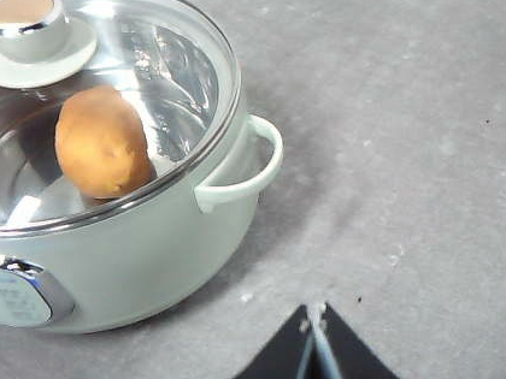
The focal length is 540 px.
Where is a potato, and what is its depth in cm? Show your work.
Position in the image: (104, 142)
Edges: (56, 154), (143, 132)
Apparent span = sqrt((143 - 56)^2 + (154 - 132)^2) = 90 px
Real span ≈ 6.0 cm
Distance from the camera = focal length * real span / apparent span = 540 * 6.0 / 90 = 36.0 cm
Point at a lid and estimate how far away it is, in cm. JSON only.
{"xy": [77, 95], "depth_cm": 39.6}
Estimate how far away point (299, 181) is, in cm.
48.6
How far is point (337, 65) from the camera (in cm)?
58.3
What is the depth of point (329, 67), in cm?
58.1
